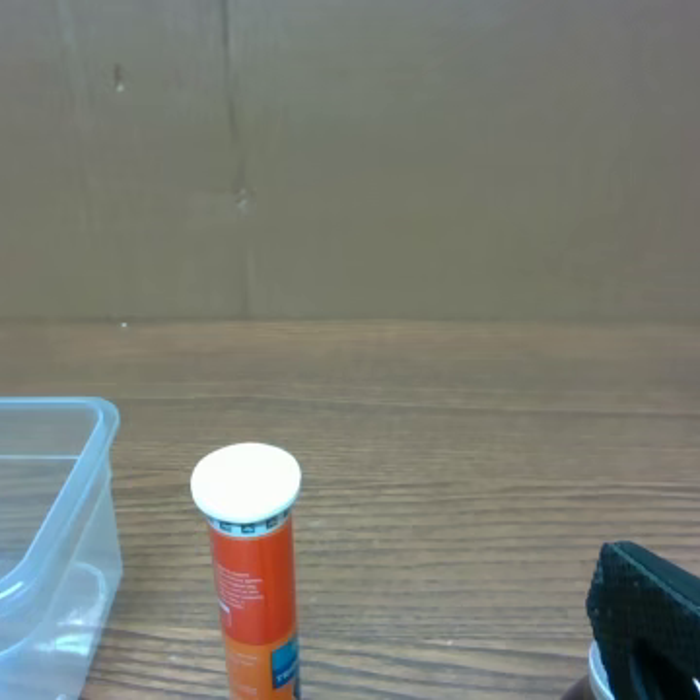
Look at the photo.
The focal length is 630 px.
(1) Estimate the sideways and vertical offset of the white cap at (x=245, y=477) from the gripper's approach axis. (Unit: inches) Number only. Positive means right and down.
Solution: (-0.5, 1.9)
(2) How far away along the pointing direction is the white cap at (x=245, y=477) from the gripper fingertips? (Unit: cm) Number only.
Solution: 9.2
